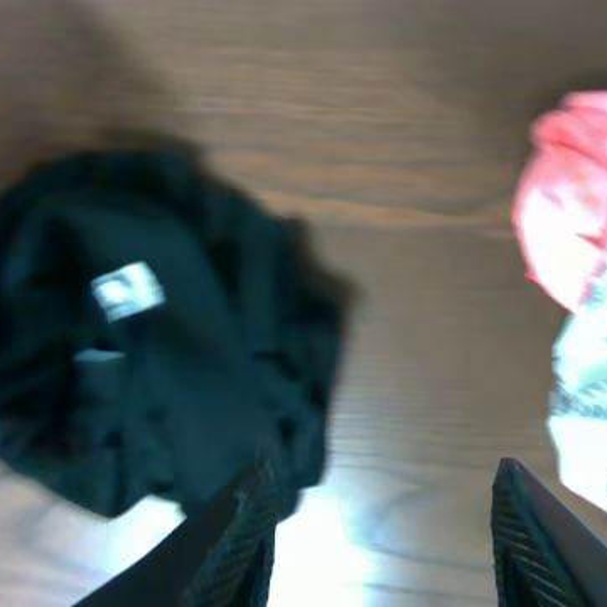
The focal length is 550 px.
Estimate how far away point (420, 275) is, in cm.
39.0
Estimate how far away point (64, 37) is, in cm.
39.2
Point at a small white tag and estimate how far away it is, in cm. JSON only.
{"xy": [128, 294], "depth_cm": 33.5}
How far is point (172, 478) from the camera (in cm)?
32.4
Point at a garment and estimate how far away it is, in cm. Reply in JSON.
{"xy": [601, 135], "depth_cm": 35.3}
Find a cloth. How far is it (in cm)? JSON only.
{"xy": [132, 338], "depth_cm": 32.5}
